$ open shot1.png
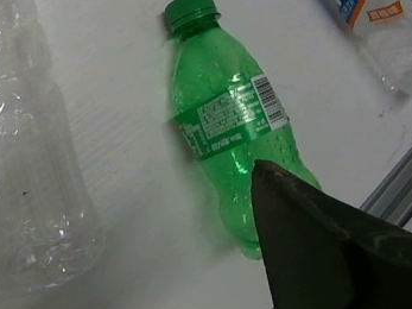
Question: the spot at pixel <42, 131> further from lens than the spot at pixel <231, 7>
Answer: no

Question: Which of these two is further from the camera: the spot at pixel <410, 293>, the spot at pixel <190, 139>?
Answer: the spot at pixel <190, 139>

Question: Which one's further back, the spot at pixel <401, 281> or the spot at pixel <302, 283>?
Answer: the spot at pixel <302, 283>

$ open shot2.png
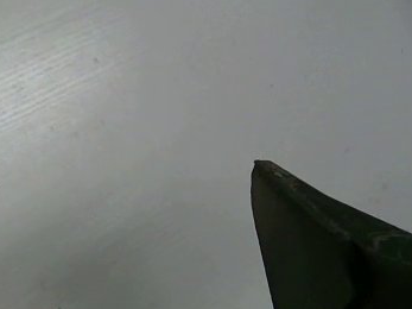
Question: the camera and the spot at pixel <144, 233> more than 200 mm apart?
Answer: yes

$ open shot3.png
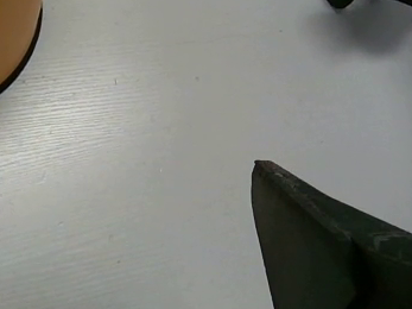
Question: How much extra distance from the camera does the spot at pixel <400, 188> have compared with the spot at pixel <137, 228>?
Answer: 146 mm

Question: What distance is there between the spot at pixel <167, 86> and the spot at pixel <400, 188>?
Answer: 312 mm

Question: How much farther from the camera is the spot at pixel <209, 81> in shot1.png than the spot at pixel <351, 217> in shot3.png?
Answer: 161 mm

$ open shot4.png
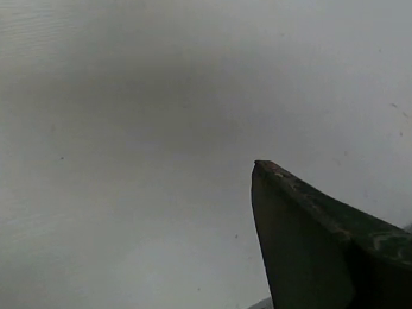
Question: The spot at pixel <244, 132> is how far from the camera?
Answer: 459 mm

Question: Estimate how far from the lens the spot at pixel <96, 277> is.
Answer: 371 mm

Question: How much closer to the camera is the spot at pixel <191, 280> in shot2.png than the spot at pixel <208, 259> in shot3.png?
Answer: 71 mm

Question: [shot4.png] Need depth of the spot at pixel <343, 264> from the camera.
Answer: 86 mm

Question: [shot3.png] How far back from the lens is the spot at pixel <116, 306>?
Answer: 432 mm

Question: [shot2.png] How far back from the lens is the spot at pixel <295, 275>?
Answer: 113 mm

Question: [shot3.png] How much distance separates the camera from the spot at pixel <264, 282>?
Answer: 500 mm

